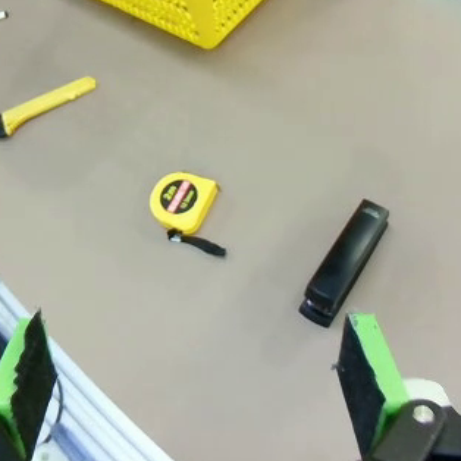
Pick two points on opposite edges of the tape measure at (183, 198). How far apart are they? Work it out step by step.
Real span: about 7.5 cm
Edge pixels: (181, 172), (189, 245)
Apparent span = sqrt((189 - 181)^2 + (245 - 172)^2) = 73 px
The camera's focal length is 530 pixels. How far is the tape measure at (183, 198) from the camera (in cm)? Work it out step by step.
Depth = focal length * real span / apparent span = 530 * 7.5 / 73 = 54.5 cm
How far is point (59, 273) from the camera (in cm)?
53.6
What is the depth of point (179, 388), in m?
0.45
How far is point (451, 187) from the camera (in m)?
0.50
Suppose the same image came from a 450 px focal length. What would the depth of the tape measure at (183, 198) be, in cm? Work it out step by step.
Depth = focal length * real span / apparent span = 450 * 7.5 / 73 = 46.2 cm
